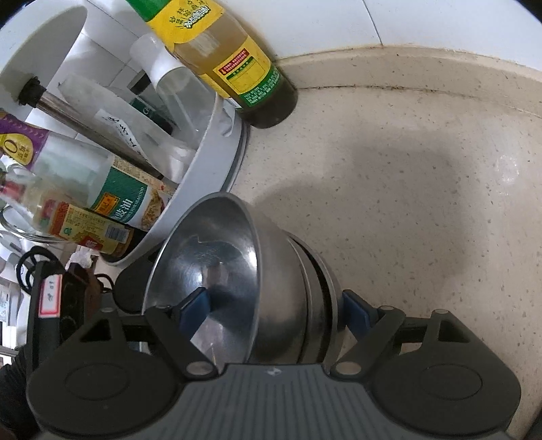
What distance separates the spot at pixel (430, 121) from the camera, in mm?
around 170 mm
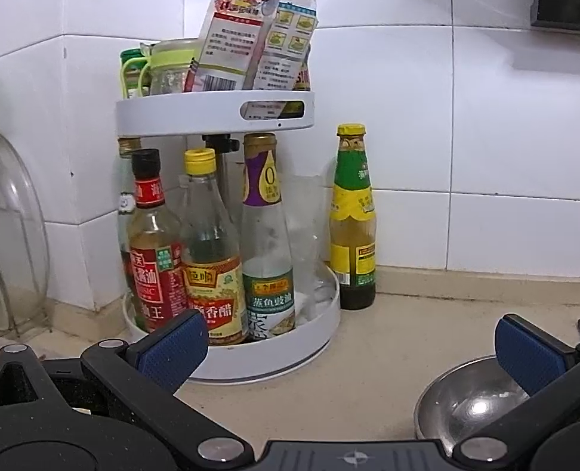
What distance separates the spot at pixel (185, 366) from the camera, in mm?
around 126 mm
